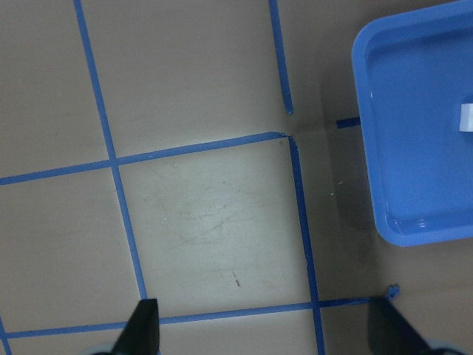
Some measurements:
jaw alignment to the blue tray at (412, 57)	Right by 19.2 cm / up by 17.2 cm
distance from camera to the blue tray at (412, 57)	40.5 cm
